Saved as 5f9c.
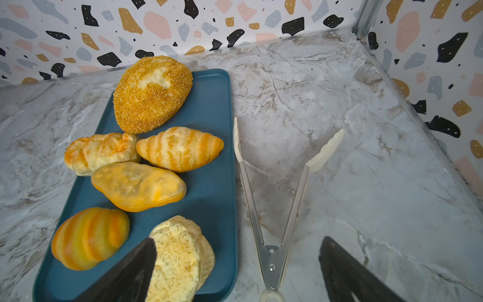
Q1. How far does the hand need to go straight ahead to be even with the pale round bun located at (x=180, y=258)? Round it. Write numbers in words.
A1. five centimetres

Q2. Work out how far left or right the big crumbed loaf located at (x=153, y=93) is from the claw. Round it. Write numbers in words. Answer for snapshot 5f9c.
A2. left: thirteen centimetres

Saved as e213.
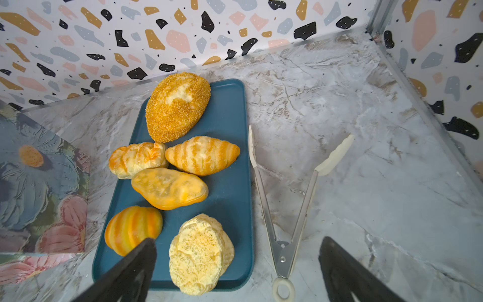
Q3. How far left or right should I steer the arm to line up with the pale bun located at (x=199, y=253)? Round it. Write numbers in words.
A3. left: five centimetres

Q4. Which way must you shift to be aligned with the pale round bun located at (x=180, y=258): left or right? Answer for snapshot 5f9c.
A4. left

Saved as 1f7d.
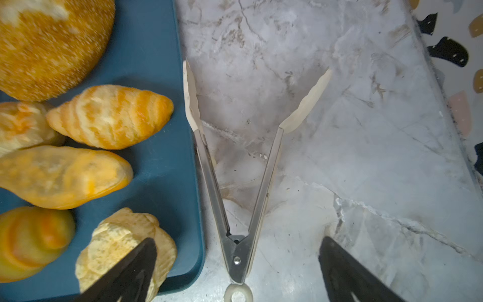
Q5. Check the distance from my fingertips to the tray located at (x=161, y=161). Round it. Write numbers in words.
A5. fifteen centimetres

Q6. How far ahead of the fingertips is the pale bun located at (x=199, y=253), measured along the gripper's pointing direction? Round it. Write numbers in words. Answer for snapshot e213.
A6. seven centimetres

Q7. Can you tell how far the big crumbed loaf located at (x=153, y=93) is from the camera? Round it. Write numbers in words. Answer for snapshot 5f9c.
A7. twenty-seven centimetres

